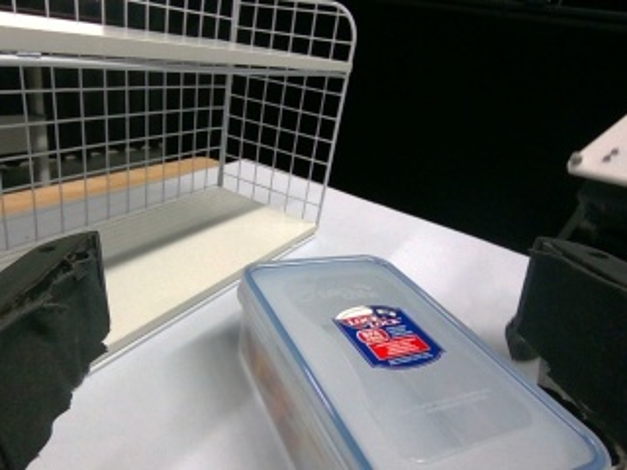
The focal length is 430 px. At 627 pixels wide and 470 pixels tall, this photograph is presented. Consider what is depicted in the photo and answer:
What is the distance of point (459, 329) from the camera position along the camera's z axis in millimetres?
270

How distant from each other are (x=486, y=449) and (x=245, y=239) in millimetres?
312

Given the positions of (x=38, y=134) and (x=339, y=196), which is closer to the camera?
(x=38, y=134)

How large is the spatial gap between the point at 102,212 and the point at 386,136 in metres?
0.847

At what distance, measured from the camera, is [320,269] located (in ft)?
1.008

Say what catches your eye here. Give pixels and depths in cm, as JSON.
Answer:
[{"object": "box", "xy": [404, 390], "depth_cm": 21.2}]

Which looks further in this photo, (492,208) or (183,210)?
(492,208)

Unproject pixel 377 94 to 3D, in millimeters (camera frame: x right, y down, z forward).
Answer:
(163, -365, 1129)

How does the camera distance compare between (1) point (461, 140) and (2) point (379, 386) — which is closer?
(2) point (379, 386)

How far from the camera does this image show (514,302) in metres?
0.465

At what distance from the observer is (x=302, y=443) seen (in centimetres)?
21.6

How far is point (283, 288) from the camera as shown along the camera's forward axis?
10.85 inches

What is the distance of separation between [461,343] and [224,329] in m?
0.171

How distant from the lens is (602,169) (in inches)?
10.70

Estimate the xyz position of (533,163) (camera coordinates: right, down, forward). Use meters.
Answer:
(0.496, -0.162, 1.012)

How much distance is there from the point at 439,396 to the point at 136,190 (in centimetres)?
43.1

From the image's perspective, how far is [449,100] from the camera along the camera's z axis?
105.7 centimetres

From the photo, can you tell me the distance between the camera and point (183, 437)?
0.235 meters
